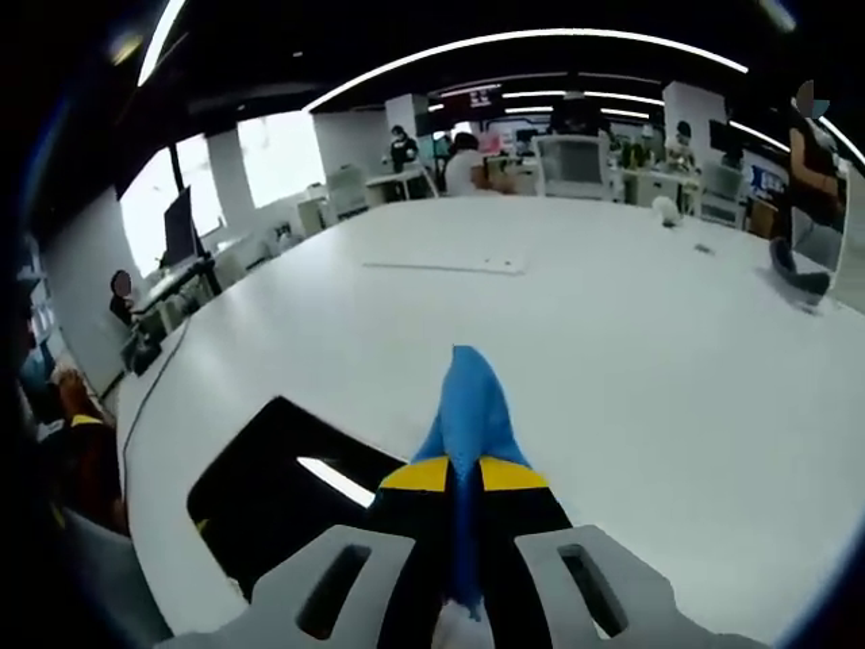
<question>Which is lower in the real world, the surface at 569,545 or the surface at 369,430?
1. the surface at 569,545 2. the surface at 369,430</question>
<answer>2.</answer>
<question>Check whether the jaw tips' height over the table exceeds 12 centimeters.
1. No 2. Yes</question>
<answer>1.</answer>
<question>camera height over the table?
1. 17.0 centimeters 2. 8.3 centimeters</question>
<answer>1.</answer>
